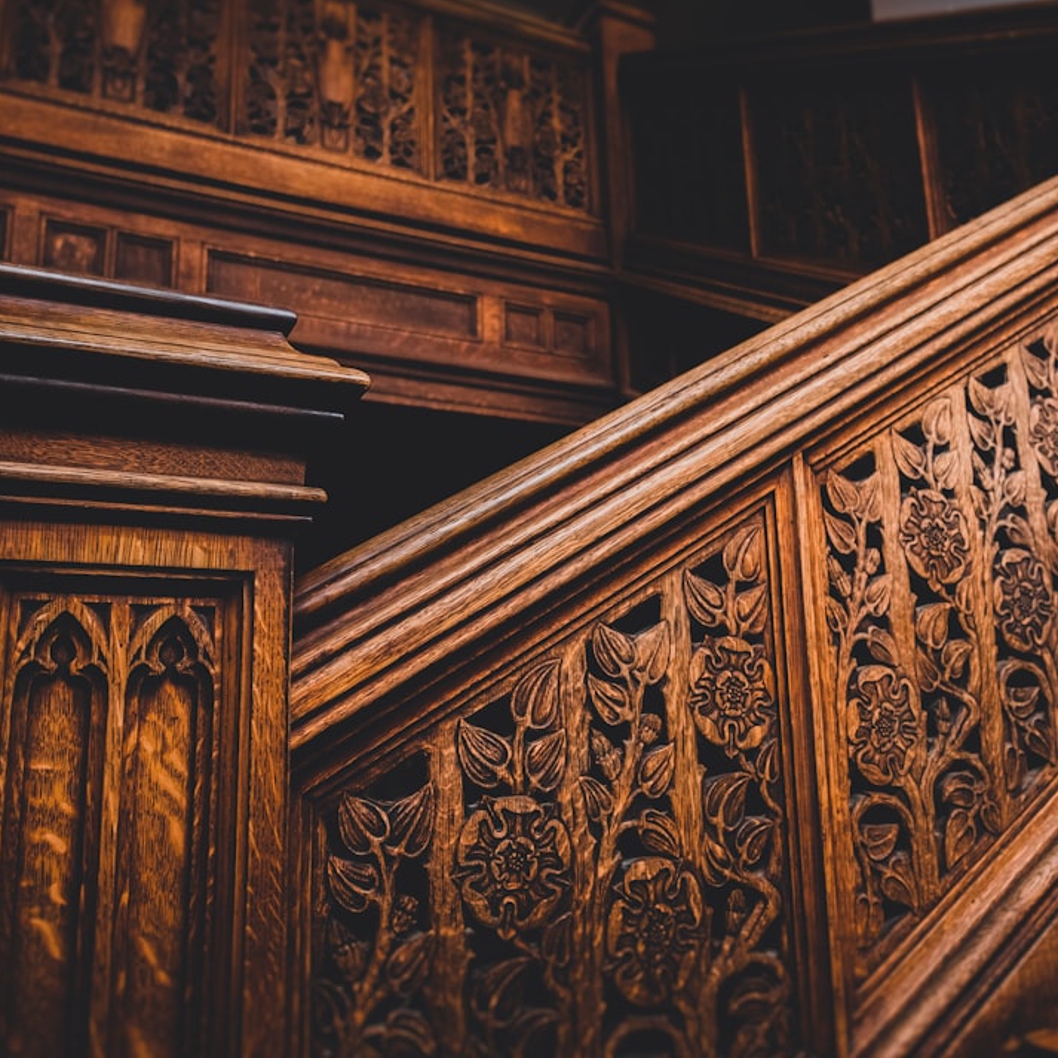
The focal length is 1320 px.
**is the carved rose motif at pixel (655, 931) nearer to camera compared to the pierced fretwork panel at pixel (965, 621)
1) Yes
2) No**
1

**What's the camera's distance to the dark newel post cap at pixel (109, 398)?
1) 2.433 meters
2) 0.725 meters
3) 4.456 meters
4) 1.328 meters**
2

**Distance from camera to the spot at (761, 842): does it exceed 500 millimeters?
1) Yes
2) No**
1

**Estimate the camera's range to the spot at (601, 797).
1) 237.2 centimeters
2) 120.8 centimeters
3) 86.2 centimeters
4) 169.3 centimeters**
3

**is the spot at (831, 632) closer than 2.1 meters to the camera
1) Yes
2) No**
1

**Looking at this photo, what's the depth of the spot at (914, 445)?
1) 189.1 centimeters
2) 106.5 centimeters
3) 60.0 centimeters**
2

